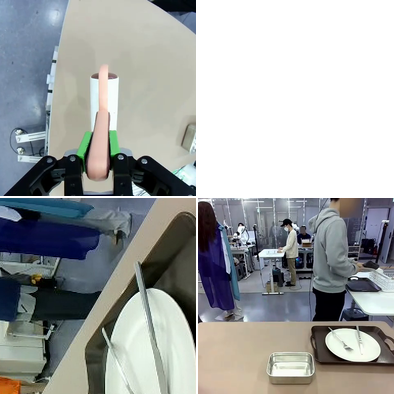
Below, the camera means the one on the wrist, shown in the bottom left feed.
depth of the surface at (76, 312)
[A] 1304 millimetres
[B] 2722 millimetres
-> [B] 2722 millimetres
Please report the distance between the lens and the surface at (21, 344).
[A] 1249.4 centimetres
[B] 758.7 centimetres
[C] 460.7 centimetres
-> [C] 460.7 centimetres
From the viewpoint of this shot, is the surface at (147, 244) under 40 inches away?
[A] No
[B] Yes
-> [B] Yes
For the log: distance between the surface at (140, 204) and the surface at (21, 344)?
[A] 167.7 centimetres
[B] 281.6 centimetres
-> [B] 281.6 centimetres
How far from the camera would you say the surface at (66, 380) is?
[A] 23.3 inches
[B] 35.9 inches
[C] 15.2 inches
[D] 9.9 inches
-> [B] 35.9 inches
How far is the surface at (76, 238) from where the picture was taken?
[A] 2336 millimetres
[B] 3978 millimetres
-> [A] 2336 millimetres
